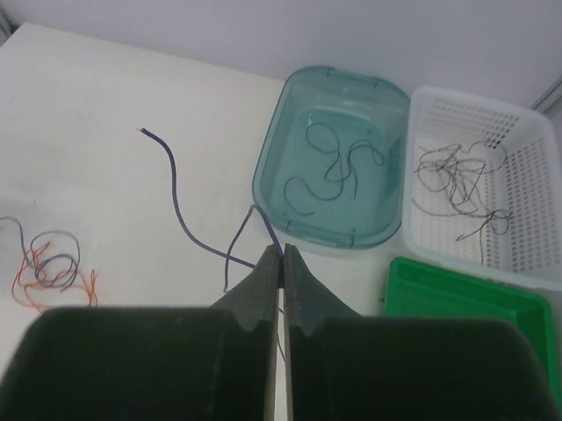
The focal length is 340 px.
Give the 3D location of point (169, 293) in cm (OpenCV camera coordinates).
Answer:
(-18.4, 13.1, 55.4)

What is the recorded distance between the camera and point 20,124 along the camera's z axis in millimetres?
680

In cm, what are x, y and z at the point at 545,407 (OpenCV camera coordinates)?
(2.3, 1.7, 3.0)

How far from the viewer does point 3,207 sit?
1.954 feet

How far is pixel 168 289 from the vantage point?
0.556 metres

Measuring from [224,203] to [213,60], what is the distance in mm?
373

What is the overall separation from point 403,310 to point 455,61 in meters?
0.470

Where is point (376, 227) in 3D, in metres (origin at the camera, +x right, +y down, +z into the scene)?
(0.161, 0.025, 0.595)

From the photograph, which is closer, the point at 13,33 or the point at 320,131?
the point at 320,131

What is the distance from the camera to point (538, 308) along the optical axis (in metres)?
0.528

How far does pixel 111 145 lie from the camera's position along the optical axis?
67.6 cm

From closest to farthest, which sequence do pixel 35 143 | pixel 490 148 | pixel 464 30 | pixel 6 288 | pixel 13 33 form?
pixel 6 288
pixel 464 30
pixel 35 143
pixel 490 148
pixel 13 33

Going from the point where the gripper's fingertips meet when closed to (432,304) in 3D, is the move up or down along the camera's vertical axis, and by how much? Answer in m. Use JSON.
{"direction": "down", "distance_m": 0.136}

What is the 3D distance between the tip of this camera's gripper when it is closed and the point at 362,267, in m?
0.478

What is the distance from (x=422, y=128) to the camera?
71.3cm

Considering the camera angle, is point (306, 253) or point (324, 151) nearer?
point (306, 253)

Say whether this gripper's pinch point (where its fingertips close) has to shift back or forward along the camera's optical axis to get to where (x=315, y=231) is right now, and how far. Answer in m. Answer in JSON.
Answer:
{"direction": "forward", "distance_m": 0.381}

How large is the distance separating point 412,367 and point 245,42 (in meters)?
0.795

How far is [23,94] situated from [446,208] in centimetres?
89.5

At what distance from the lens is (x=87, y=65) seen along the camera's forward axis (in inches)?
30.32

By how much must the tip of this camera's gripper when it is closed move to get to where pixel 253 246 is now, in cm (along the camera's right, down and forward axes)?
(-5.1, 4.0, 45.3)

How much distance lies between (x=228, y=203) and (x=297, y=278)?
54.6cm

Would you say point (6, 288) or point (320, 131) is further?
point (320, 131)

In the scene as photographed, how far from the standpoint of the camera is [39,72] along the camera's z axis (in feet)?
2.455

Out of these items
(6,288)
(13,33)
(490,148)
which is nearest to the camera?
(6,288)

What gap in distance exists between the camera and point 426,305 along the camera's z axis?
56.8 cm

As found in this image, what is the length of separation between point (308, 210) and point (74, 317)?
604mm
